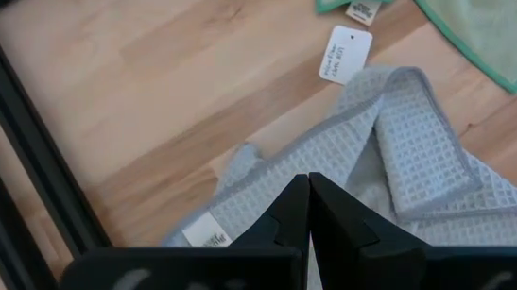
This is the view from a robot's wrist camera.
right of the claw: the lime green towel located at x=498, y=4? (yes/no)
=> yes
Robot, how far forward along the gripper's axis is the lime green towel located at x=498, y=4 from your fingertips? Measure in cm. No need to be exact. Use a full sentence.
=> Moving straight along its axis, the tool tip reaches the level of the lime green towel located at x=498, y=4 after 20 centimetres.
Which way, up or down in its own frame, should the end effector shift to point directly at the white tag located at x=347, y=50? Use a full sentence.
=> In the gripper's frame, the vertical direction toward the white tag located at x=347, y=50 is up.
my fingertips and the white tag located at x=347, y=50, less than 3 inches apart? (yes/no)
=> no
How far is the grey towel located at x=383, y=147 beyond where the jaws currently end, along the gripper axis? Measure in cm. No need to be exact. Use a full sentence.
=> In the gripper's forward direction, the gap from the tips to the grey towel located at x=383, y=147 measures 12 centimetres.
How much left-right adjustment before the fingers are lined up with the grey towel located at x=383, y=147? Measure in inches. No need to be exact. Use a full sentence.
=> Seen from the wrist camera, the grey towel located at x=383, y=147 is offset from the fingertips by 3 inches to the right.
